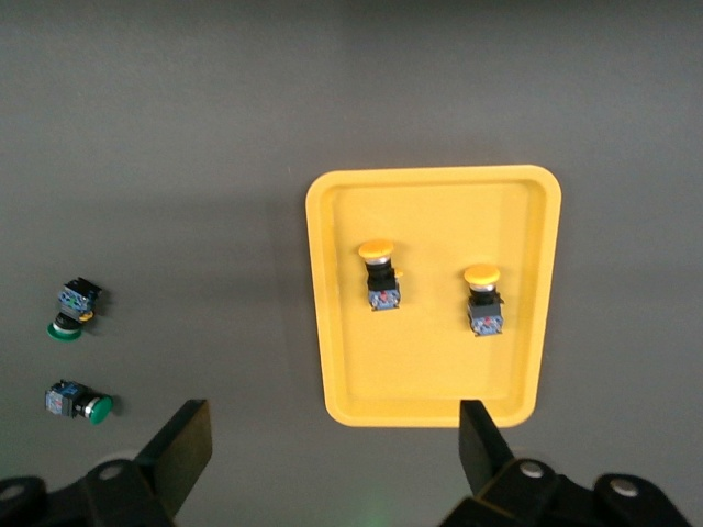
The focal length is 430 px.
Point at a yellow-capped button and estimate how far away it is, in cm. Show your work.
Pixel: (484, 273)
Edge pixels: (464, 275), (499, 275)
Size in pixels = 499 − 464 = 35 px
Real size ≈ 3.8 cm
Distance from the camera = focal length × real size ÷ size in pixels = 430 × 3.8 ÷ 35 = 46.7 cm
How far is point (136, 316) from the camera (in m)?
0.560
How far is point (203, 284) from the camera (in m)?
0.535
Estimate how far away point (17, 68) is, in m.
0.456
